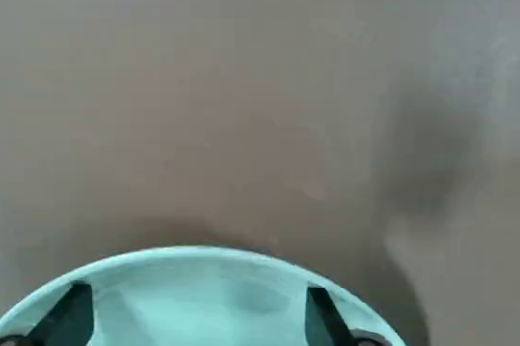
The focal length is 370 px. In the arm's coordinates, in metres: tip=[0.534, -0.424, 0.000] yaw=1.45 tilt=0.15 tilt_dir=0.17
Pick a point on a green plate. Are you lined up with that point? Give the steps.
Green plate: at (201, 327)
Spot straight below the gripper: (202, 290)
Offset right in the picture ≈ -0.001 m
Offset up in the picture ≈ -0.015 m
Picture right, in the arm's axes = (cos(yaw), sin(yaw)) = (cos(1.45), sin(1.45)) = (0.121, 0.993)
Picture up, in the arm's axes = (-sin(yaw), cos(yaw)) = (-0.993, 0.121)
Move = offset right * picture right + offset up * picture up = -0.001 * (0.121, 0.993) + (-0.015) * (-0.993, 0.121) = (0.015, -0.003) m
Goal = tip + move = (0.534, -0.424) + (0.015, -0.003) = (0.549, -0.427) m
Distance to move = sqrt(0.015^2 + (-0.003)^2) = 0.015 m
Lined up (within 0.02 m)? 0.015 < 0.02, so yes
